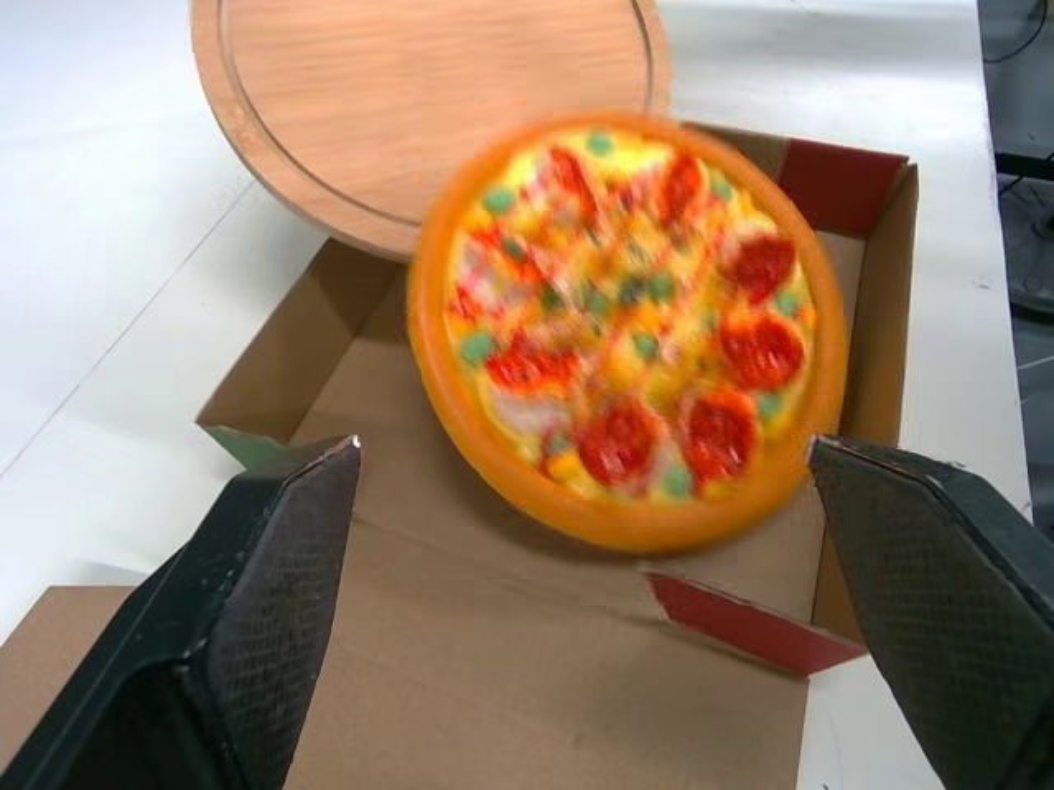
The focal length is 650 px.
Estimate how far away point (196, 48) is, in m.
0.23
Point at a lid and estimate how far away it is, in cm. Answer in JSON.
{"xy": [353, 106], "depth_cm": 25.0}
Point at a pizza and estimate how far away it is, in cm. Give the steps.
Pixel: (628, 321)
Endpoints: (502, 156), (758, 473)
Size in pixels = √((758 − 502)² + (473 − 156)²) = 407 px
Real size ≈ 14.2 cm
Depth = focal length × real size / size in pixels = 650 × 14.2 / 407 = 22.7 cm
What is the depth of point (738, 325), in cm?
22.9
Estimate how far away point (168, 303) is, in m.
0.32
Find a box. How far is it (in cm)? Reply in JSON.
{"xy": [503, 654], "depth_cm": 21.8}
